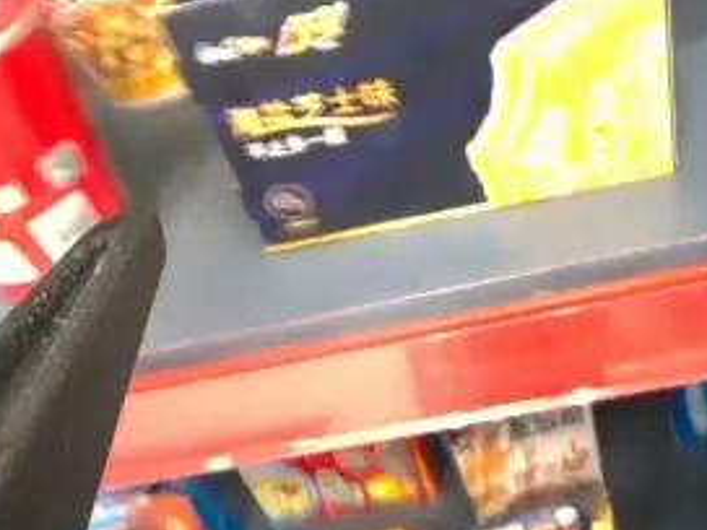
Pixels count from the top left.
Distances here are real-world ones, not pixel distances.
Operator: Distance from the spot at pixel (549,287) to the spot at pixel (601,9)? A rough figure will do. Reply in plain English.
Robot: My estimate is 94 millimeters.
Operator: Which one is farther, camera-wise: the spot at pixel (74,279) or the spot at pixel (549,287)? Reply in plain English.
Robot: The spot at pixel (549,287) is farther.
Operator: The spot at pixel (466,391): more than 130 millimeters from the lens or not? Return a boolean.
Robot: True
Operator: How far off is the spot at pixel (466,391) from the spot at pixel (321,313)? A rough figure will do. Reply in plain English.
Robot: Roughly 60 millimeters.
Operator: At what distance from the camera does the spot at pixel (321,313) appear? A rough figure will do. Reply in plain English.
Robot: Somewhere near 309 millimeters.
